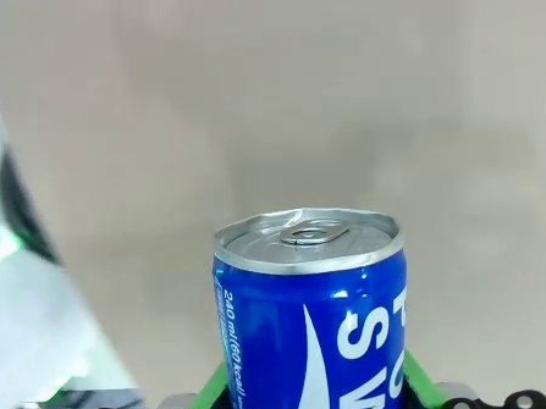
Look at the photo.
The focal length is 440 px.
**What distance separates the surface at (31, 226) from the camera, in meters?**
~0.351 m

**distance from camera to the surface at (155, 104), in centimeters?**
~18.9 cm

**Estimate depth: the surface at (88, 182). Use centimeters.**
~21.3 cm

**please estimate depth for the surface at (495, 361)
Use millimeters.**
~193 mm

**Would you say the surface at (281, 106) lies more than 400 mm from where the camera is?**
no

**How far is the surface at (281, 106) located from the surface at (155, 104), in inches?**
~2.2 in

